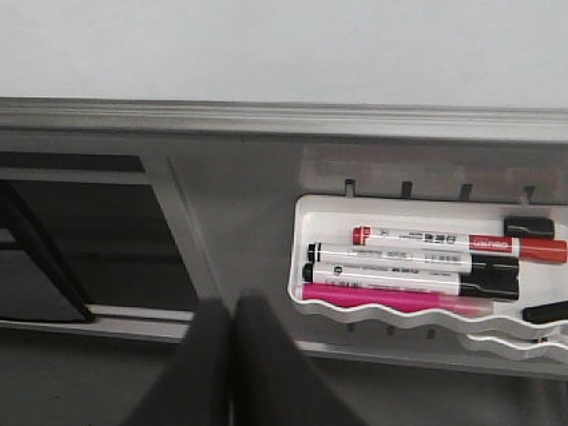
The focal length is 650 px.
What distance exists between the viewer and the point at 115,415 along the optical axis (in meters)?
1.141

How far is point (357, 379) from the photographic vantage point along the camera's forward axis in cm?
114.7

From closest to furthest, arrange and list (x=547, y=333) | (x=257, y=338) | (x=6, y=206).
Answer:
(x=257, y=338) → (x=547, y=333) → (x=6, y=206)

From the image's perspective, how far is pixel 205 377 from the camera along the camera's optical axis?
0.087 m

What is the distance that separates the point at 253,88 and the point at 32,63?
133 millimetres

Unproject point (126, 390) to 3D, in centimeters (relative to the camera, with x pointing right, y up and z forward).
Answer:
(-27.8, -31.2, 116.4)

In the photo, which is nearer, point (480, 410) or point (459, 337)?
point (459, 337)

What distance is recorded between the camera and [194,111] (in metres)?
0.369

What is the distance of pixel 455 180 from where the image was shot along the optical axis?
1.509 feet

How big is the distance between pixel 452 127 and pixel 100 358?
993 millimetres

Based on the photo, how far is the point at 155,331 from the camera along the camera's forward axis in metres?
0.753

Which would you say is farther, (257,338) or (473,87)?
(473,87)

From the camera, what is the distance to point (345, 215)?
49.5 centimetres

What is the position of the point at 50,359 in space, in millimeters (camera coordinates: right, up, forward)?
(-430, -270, 1204)

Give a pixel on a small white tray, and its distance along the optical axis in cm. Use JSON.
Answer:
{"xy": [431, 318], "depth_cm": 45.6}

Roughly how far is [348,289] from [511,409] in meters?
0.755

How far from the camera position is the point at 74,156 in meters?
0.473

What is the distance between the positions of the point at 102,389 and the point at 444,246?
2.838ft
